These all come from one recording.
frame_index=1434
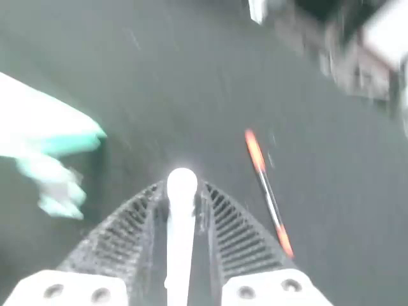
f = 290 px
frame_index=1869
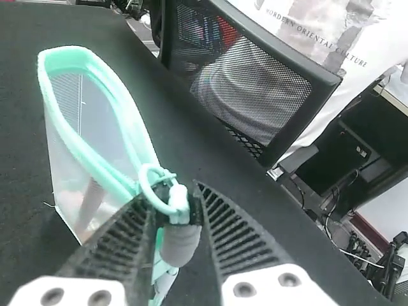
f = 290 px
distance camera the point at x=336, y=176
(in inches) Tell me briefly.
It's 44.0in away.
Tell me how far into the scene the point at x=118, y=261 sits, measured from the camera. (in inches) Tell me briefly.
Roughly 3.4in from the viewpoint.
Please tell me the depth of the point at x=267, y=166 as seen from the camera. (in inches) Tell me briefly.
24.6in.
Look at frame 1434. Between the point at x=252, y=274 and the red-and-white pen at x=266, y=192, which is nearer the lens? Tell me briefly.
The point at x=252, y=274 is closer.
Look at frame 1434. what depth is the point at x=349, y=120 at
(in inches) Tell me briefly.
Its depth is about 17.0in.
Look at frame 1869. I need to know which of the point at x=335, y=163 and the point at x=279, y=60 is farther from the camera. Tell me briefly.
The point at x=335, y=163.
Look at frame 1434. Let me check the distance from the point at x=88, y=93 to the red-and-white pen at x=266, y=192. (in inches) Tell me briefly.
Somewhere around 9.6in.
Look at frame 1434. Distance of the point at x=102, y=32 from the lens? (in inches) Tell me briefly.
Maybe 15.0in.
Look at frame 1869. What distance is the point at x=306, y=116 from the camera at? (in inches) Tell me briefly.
Maybe 20.2in.
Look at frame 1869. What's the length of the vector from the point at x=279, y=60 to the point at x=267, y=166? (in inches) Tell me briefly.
My estimate is 9.0in.
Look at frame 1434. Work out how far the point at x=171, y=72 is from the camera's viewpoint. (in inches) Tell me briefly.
15.1in.
